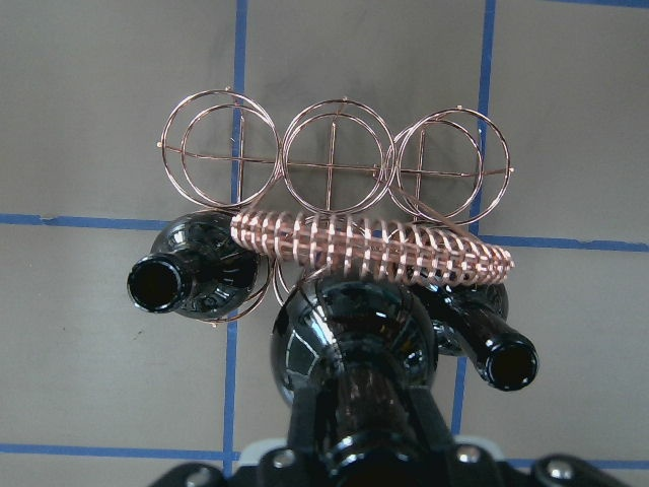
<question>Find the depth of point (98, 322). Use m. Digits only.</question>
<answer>0.471</answer>
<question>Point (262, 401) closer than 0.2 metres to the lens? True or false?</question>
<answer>False.</answer>
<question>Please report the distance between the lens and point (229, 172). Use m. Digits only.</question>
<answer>0.459</answer>
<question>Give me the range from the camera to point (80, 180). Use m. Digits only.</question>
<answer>0.455</answer>
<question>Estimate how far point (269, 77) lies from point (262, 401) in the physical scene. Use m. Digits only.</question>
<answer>0.325</answer>
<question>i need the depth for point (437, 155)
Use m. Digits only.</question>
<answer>0.464</answer>
